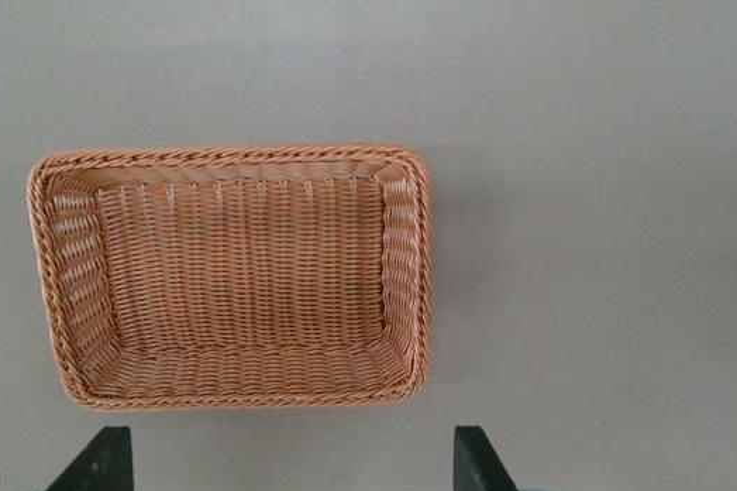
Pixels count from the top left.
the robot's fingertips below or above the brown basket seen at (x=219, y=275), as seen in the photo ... Below.
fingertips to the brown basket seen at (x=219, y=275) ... 38.8 centimetres.
